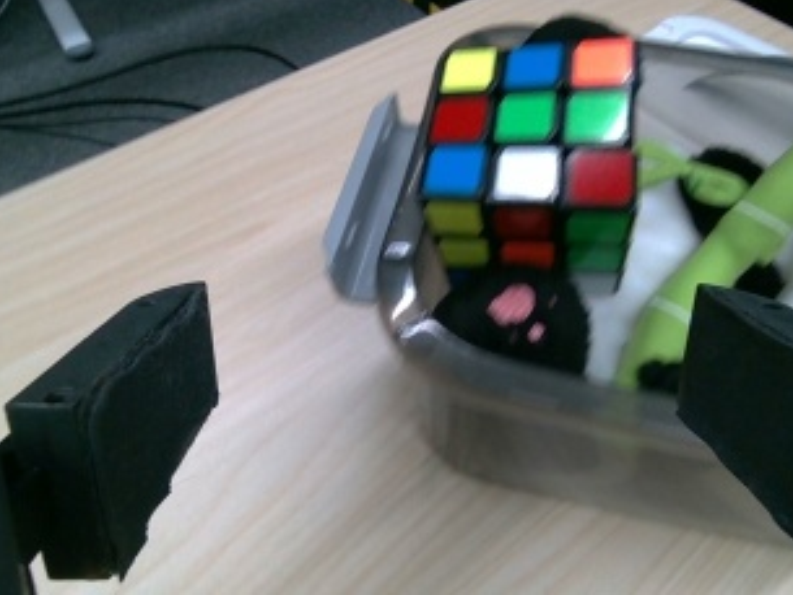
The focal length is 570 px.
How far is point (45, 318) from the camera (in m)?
0.295
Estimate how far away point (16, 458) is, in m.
0.062
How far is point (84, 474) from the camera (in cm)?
6.2
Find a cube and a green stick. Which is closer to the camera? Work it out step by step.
Cube: pixel (529, 154), depth ≈ 15.0 cm
Green stick: pixel (760, 232), depth ≈ 17.3 cm
Depths: 15.0 < 17.3
Answer: cube
